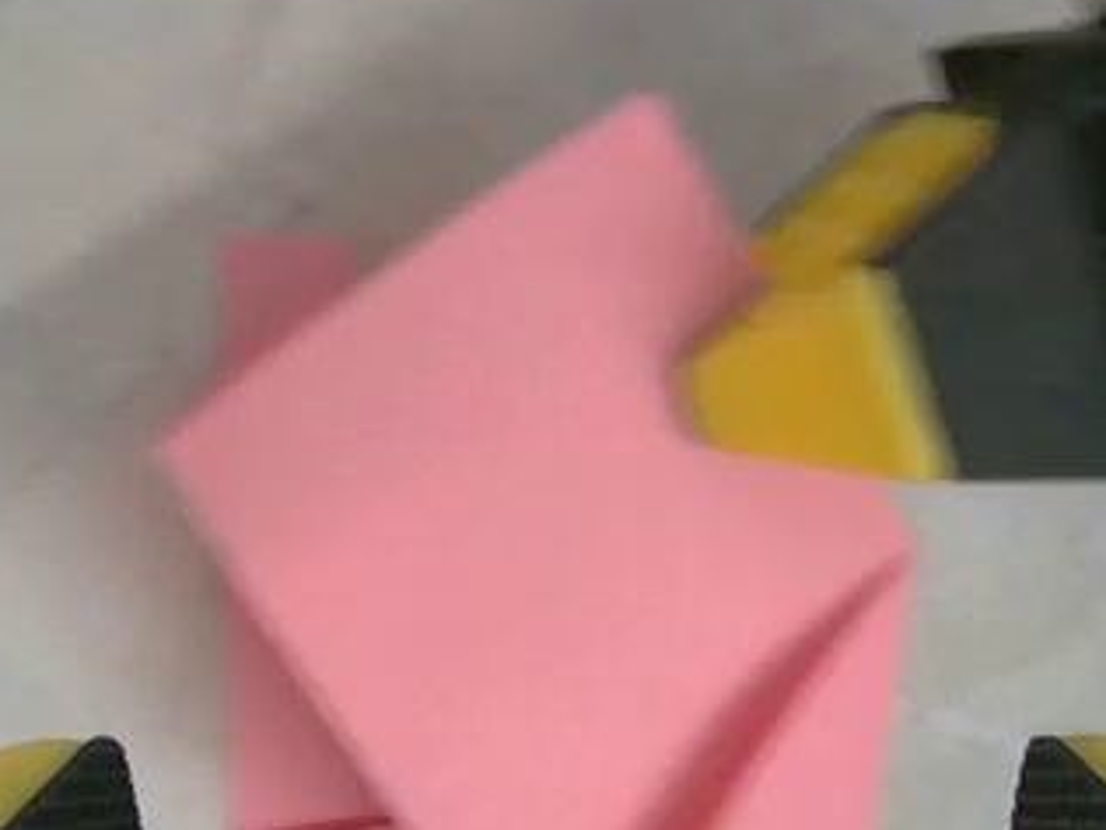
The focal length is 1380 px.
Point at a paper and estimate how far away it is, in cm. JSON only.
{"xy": [568, 653], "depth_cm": 20.6}
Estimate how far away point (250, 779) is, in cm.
20.9
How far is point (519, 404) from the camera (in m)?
0.206
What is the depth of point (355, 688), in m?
0.187
